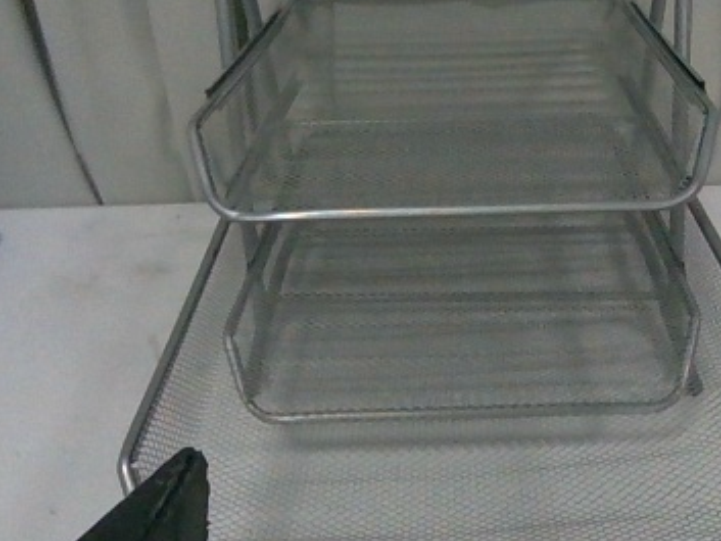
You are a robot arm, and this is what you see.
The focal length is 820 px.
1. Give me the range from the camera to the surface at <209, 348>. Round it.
I'd say 42 centimetres.
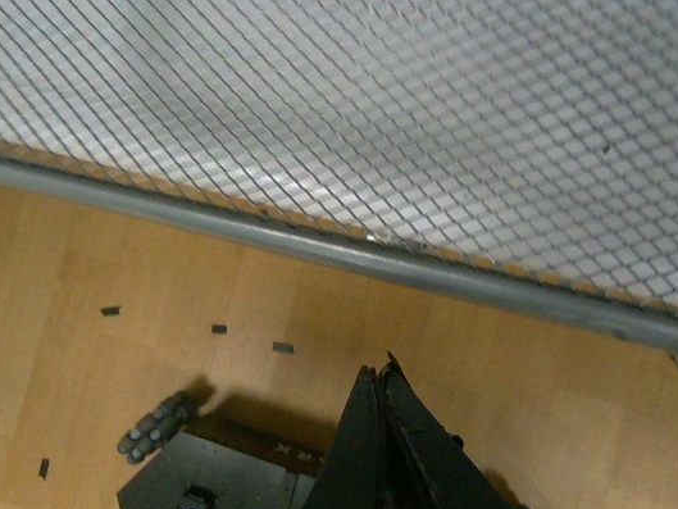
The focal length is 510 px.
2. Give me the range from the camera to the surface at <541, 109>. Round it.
I'd say 17 centimetres.
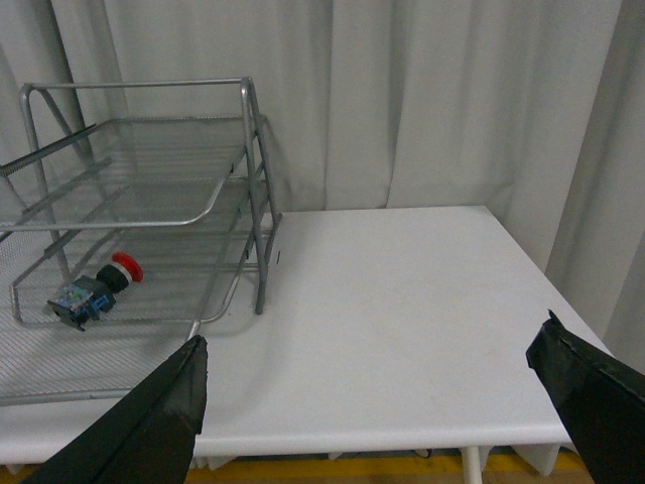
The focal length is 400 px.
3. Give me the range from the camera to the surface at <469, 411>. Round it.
I'd say 38 centimetres.
